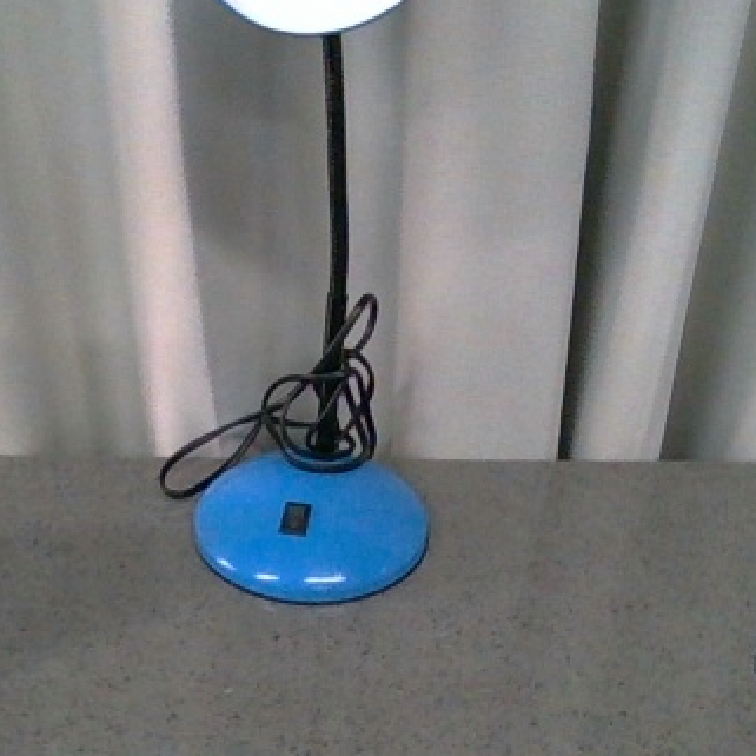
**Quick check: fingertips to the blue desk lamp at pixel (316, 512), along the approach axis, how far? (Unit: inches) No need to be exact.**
14 in.

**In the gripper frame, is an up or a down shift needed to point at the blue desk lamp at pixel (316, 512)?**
Down.

